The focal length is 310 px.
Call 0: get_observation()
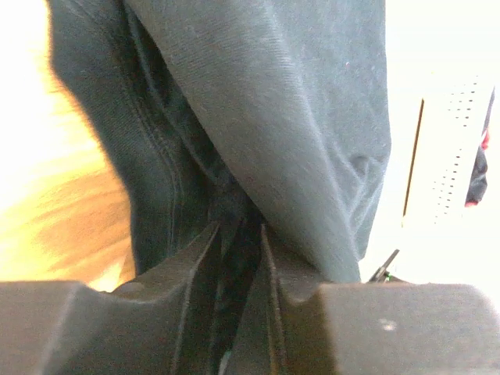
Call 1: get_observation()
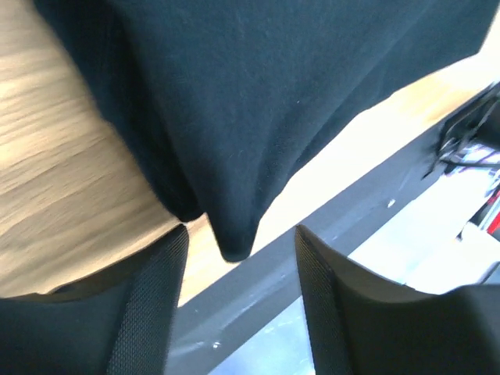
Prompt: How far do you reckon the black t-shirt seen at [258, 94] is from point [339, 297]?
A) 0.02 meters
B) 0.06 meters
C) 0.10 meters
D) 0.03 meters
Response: C) 0.10 meters

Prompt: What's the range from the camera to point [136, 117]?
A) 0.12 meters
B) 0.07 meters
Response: A) 0.12 meters

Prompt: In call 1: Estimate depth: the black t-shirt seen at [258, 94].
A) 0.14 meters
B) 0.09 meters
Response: A) 0.14 meters

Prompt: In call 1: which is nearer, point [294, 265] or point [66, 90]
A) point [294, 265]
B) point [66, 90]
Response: B) point [66, 90]

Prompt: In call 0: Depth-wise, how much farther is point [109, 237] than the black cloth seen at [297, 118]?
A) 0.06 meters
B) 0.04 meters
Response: B) 0.04 meters

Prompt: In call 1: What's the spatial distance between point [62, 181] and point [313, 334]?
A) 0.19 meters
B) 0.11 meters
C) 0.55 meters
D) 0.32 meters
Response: B) 0.11 meters

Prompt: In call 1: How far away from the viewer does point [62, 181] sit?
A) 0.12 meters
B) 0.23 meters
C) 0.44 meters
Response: A) 0.12 meters

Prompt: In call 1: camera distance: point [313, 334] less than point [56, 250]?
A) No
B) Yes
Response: B) Yes

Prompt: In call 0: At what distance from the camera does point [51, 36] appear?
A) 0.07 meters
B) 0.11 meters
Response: B) 0.11 meters

